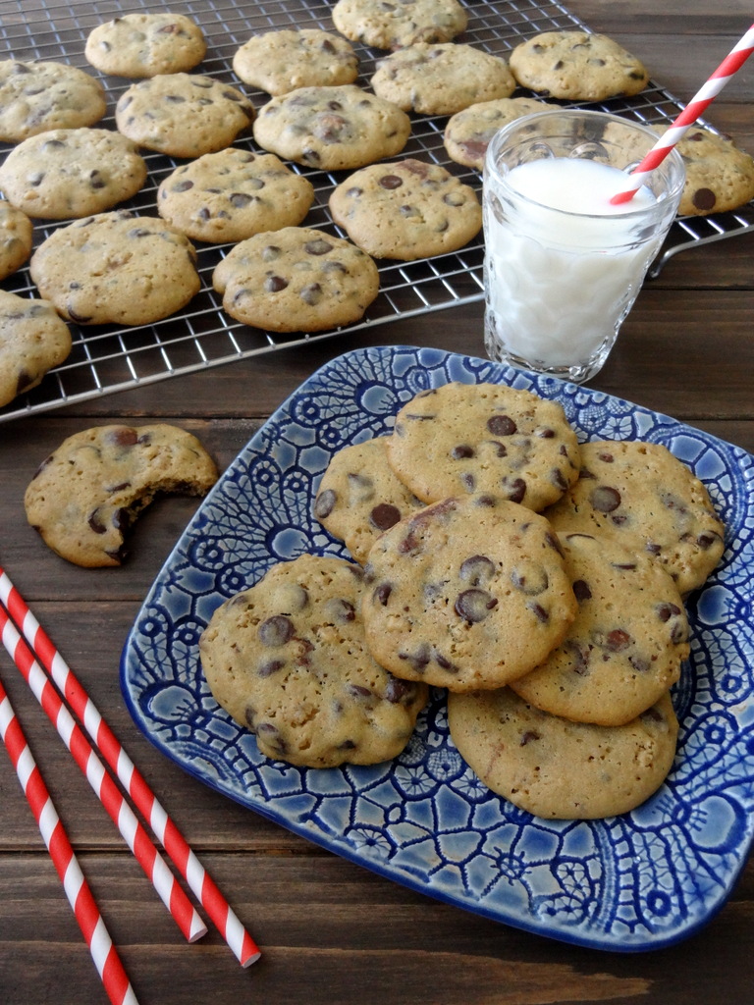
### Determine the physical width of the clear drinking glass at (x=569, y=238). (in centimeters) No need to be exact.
7cm

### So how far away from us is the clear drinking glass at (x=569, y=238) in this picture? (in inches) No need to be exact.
19in

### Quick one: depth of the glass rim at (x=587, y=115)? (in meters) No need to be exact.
0.53m

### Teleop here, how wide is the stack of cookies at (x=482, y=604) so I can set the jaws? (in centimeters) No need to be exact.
16cm

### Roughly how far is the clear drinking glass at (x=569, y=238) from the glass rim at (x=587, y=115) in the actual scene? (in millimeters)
73mm

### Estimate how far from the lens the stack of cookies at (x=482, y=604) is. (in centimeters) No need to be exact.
41cm

